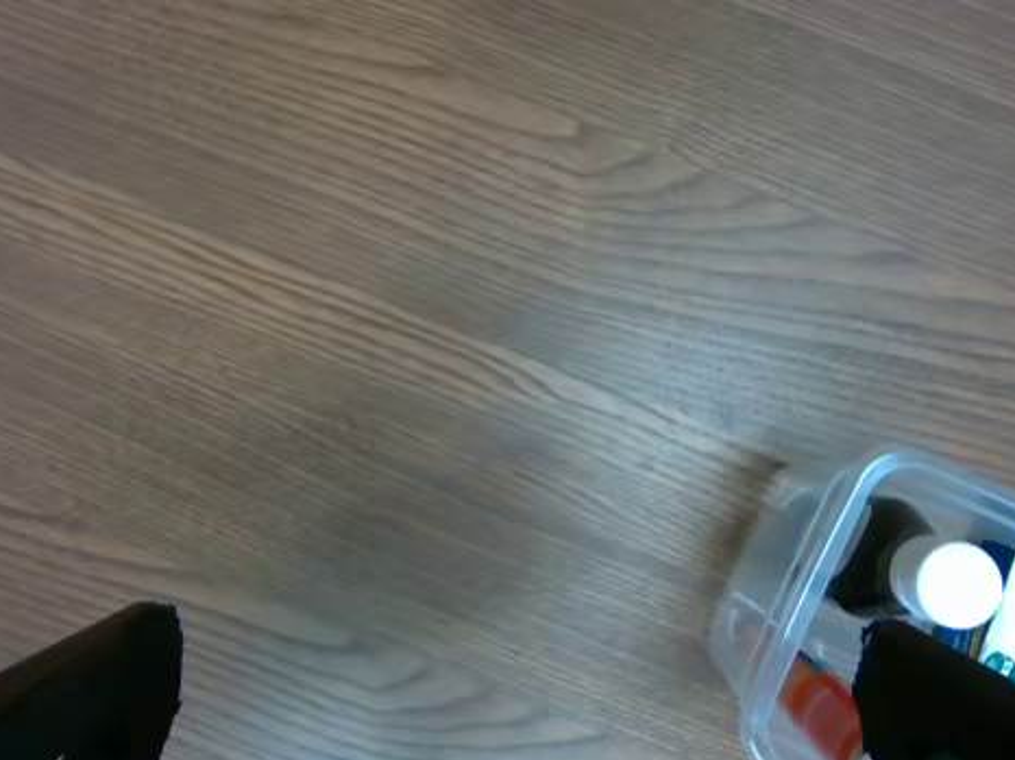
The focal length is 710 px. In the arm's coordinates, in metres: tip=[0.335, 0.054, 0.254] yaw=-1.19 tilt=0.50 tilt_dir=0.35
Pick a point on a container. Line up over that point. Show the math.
Container: at (778, 621)
Spot straight below the gripper: (503, 483)
Gap right in the image ≈ 0.103 m
Gap up in the image ≈ -0.043 m
Image right, in the arm's axes = (cos(yaw), sin(yaw)) = (cos(-1.19), sin(-1.19)) = (0.372, -0.928)
Image up, in the arm's axes = (-sin(yaw), cos(yaw)) = (0.928, 0.372)
Move = gap right * image right + gap up * image up = 0.103 * (0.372, -0.928) + (-0.043) * (0.928, 0.372) = (-0.002, -0.112) m
Goal = tip + move = (0.335, 0.054) + (-0.002, -0.112) = (0.333, -0.058) m
Distance to move = sqrt((-0.002)^2 + (-0.112)^2) = 0.112 m
Lined up before moving (within 0.02 m)? 0.112 >= 0.02, so no
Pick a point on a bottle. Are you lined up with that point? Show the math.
Bottle: at (918, 573)
Spot straight below the gripper: (503, 483)
Gap right in the image ≈ 0.142 m
Gap up in the image ≈ -0.020 m
Image right, in the arm's axes = (cos(yaw), sin(yaw)) = (cos(-1.19), sin(-1.19)) = (0.372, -0.928)
Image up, in the arm's axes = (-sin(yaw), cos(yaw)) = (0.928, 0.372)
Move = gap right * image right + gap up * image up = 0.142 * (0.372, -0.928) + (-0.020) * (0.928, 0.372) = (0.034, -0.139) m
Goal = tip + move = (0.335, 0.054) + (0.034, -0.139) = (0.369, -0.085) m
Distance to move = sqrt(0.034^2 + (-0.139)^2) = 0.143 m
Lined up (within 0.02 m)? 0.143 >= 0.02, so no
